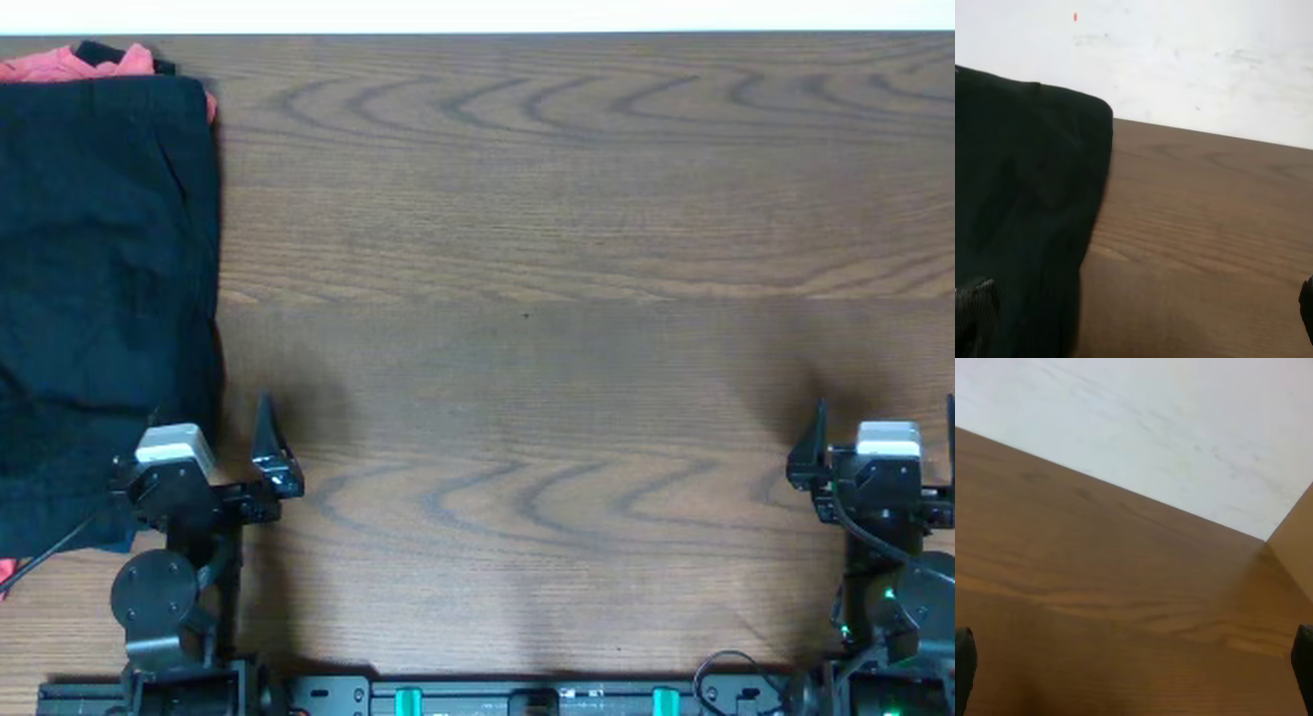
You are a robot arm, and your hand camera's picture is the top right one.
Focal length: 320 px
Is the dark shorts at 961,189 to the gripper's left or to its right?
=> left
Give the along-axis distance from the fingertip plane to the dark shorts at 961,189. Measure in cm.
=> roughly 16.9 cm
